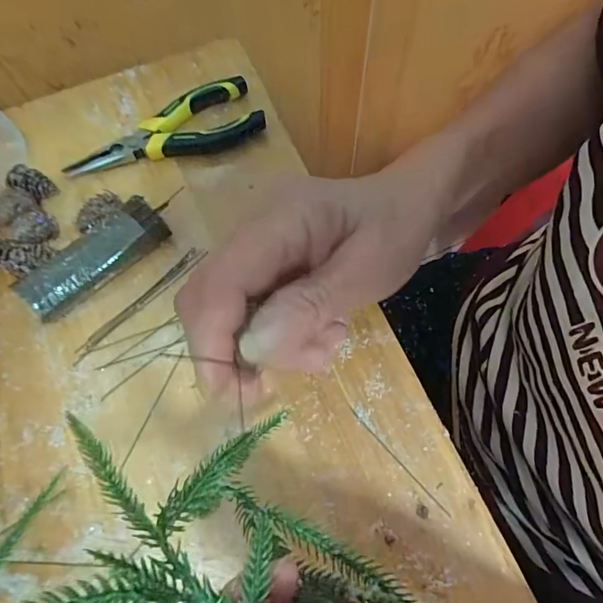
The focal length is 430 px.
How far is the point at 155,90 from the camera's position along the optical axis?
378 millimetres

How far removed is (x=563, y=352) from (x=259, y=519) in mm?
181

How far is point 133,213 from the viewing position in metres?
0.304

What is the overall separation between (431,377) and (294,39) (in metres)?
0.434

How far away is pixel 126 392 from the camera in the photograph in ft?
0.934

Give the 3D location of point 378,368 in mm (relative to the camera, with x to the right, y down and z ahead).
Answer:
(51, 44, 285)

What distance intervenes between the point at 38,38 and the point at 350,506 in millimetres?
469

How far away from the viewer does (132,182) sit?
34.4cm

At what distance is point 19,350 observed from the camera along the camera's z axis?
29.7cm

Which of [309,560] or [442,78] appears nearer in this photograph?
[309,560]

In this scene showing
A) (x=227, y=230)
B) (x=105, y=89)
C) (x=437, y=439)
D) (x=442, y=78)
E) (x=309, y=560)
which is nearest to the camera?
(x=309, y=560)

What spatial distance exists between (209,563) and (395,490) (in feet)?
0.378

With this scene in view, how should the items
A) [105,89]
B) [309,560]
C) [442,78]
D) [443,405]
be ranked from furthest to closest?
[442,78] > [443,405] > [105,89] > [309,560]

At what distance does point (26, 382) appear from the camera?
28.9 cm

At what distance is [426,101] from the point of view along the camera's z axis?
945mm

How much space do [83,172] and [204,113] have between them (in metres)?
0.109

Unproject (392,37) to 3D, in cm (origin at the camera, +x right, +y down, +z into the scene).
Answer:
(15.2, -44.0, 72.1)

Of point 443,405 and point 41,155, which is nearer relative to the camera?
point 41,155

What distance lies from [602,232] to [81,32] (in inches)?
17.89

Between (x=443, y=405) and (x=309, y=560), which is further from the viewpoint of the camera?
(x=443, y=405)

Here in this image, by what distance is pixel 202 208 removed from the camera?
13.28 inches

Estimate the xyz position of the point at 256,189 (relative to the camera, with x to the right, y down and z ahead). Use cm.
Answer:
(-3.5, -8.8, 34.1)

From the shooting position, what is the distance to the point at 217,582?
24.1cm
